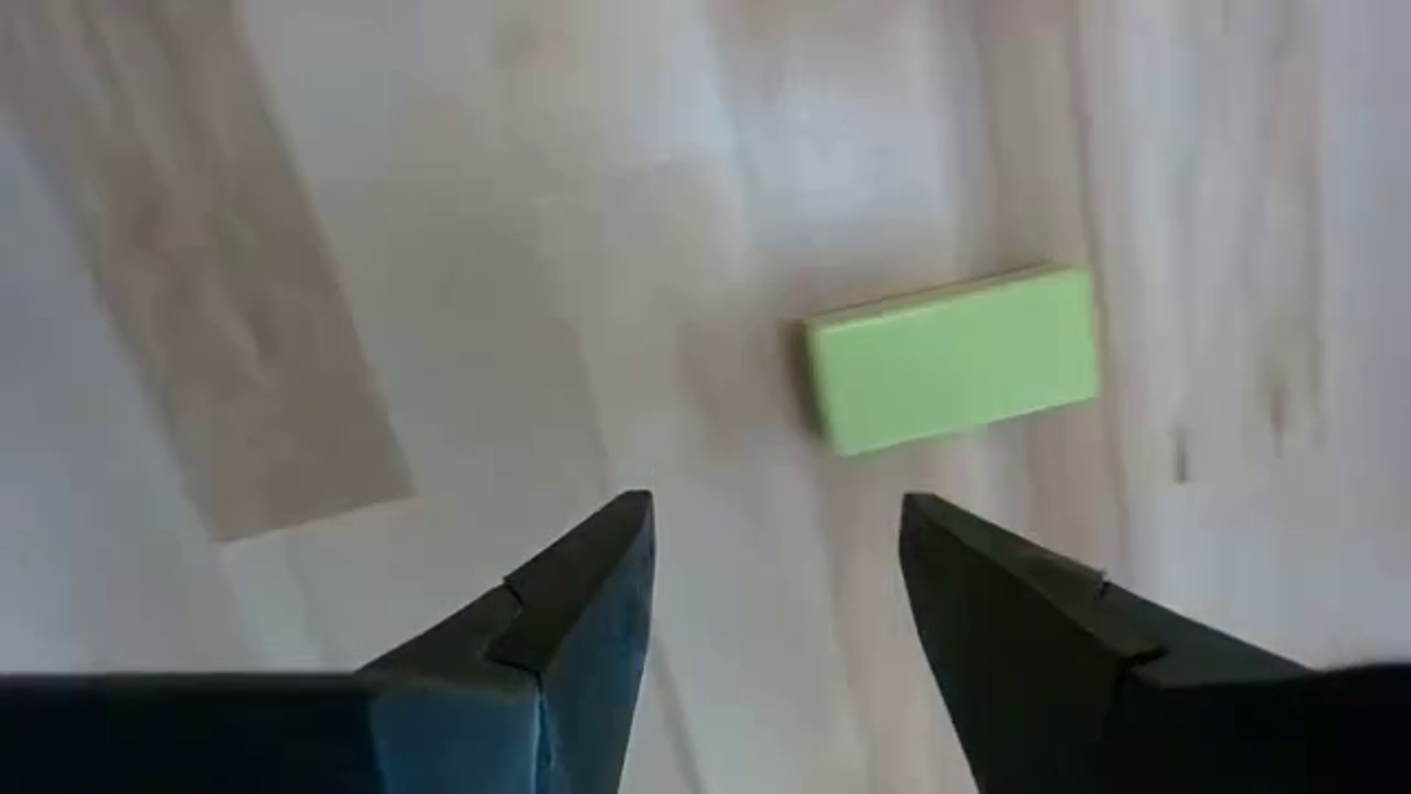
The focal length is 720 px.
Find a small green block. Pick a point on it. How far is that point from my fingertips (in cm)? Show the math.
Where the fingertips would meet: pixel (783, 521), depth ≈ 10.9 cm
Small green block: pixel (951, 360), depth ≈ 15.5 cm
Forward = object depth - fingertip depth = 15.5 - 10.9 = 4.6 cm
Right of the fingertips ≈ 4.1 cm
Down from the fingertips ≈ -2.7 cm
Straight-line distance = √(forward² + right² + down²) = √(4.6² + 4.1² + (-2.7)²) = 6.7 cm
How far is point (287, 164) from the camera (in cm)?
14.0
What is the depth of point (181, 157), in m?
0.14
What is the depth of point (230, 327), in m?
0.15
